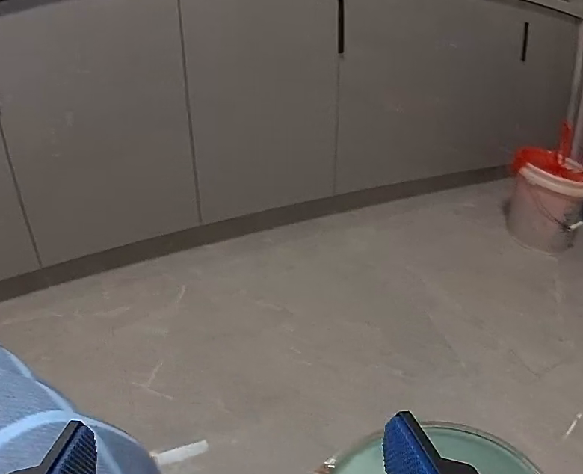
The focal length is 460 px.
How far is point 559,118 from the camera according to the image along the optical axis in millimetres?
1716

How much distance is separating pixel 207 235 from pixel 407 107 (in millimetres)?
699

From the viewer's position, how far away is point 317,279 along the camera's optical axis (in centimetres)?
114.3

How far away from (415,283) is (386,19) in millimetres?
706

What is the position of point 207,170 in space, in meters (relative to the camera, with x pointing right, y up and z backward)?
(-0.205, 0.168, -1.129)

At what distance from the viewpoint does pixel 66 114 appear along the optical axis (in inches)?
35.15

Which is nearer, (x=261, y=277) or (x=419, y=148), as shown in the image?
(x=261, y=277)

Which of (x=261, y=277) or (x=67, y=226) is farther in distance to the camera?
(x=261, y=277)

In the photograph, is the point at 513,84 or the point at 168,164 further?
the point at 513,84

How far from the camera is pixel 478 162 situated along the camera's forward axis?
1.590 meters

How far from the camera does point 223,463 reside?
0.700 metres

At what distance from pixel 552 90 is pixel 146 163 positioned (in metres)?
1.585

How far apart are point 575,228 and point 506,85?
0.557m

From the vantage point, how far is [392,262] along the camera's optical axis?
121.4 centimetres

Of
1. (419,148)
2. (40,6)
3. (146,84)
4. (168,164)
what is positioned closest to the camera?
(40,6)

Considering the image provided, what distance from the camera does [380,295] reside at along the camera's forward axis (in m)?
1.099

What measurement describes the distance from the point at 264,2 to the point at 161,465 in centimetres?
99.0

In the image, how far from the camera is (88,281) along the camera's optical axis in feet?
3.635

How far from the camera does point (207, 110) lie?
1.051 metres

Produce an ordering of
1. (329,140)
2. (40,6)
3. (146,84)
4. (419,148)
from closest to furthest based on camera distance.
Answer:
(40,6), (146,84), (329,140), (419,148)

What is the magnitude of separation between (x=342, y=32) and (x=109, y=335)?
93.2cm

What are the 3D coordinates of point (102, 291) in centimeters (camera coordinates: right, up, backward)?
(-47.0, -12.8, -107.8)

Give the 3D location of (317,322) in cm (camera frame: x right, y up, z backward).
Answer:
(5.8, -18.8, -101.1)
